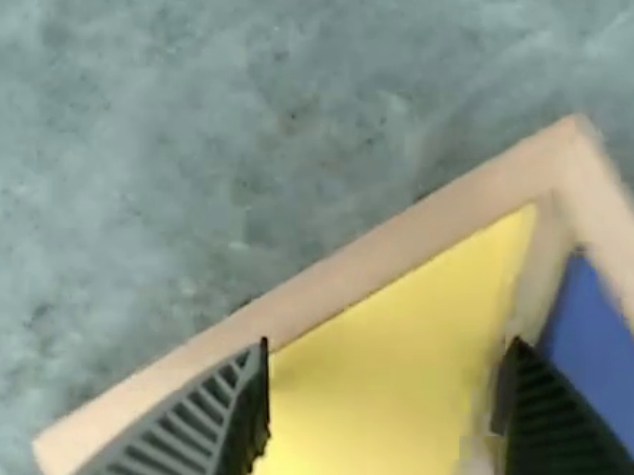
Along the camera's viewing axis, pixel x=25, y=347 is 14.0 centimeters out.
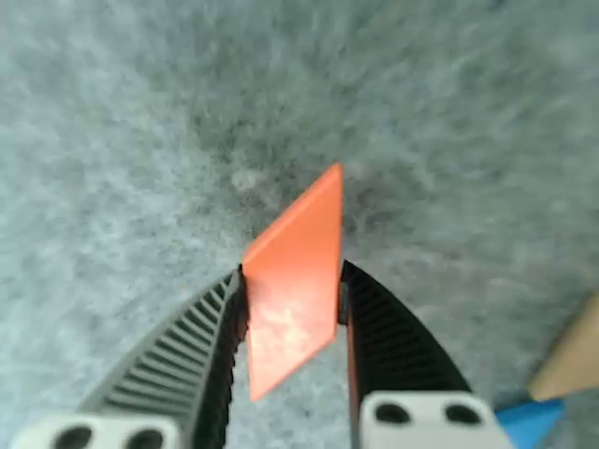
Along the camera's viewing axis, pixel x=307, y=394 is 16.6 centimeters out.
